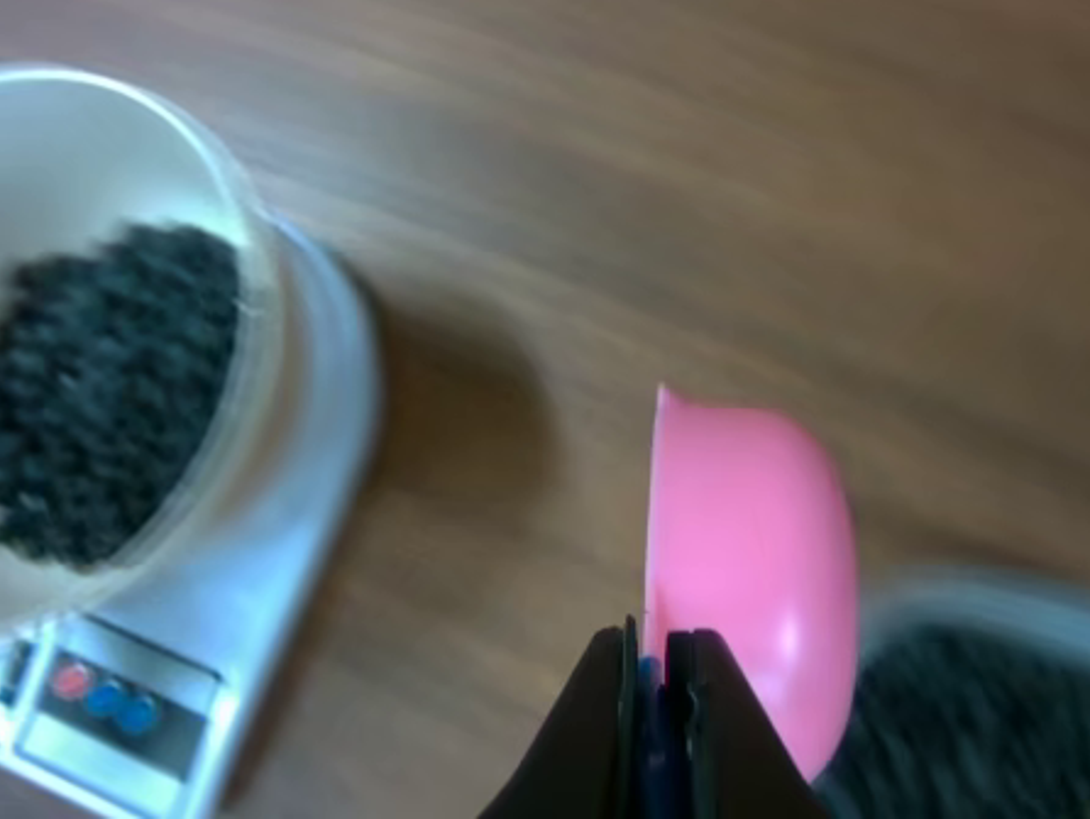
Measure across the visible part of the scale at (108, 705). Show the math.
Actual span: about 18.7 cm
Edge pixels: (15, 772), (378, 375)
Apparent span = sqrt((378 - 15)^2 + (772 - 375)^2) = 538 px
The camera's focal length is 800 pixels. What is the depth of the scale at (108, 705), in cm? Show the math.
Depth = focal length * actual span / apparent span = 800 * 18.7 / 538 = 27.8 cm
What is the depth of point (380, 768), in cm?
28.6
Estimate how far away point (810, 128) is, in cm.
32.4
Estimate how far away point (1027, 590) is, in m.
0.282
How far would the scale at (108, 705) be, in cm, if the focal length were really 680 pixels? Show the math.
Depth = focal length * actual span / apparent span = 680 * 18.7 / 538 = 23.6 cm
